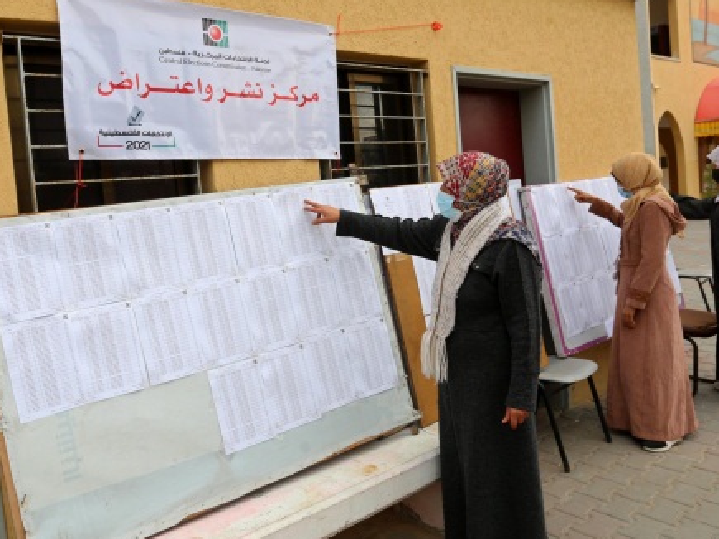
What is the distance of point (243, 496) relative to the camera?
2540 millimetres

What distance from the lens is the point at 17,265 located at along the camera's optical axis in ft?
6.87

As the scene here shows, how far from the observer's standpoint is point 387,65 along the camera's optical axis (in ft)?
13.3

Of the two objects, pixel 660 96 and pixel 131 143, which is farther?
pixel 660 96

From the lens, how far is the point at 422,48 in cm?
411

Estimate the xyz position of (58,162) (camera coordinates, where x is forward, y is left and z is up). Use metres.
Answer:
(2.74, 1.42, 0.50)

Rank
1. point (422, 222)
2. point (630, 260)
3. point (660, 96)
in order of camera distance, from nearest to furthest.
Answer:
1. point (422, 222)
2. point (630, 260)
3. point (660, 96)

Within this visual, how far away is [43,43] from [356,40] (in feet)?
6.00

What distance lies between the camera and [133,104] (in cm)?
272

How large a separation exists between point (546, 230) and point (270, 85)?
7.52ft

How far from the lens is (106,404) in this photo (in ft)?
7.35

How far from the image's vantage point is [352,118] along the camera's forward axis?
3869 mm

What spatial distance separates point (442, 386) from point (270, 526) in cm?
100

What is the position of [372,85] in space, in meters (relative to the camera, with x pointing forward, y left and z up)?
(4.08, -0.08, 1.23)

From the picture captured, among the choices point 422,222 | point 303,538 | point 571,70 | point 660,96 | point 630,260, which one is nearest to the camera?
point 303,538

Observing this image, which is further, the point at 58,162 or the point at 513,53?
the point at 513,53

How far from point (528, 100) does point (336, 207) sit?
9.92ft

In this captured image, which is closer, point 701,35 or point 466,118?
point 466,118

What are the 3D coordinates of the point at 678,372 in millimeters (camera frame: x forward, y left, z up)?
(4268, -2050, -664)

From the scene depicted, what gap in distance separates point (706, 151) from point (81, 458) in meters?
23.3

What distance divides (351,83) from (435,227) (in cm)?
143

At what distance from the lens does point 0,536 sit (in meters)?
2.45

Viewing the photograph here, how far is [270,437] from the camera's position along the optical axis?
8.66 feet
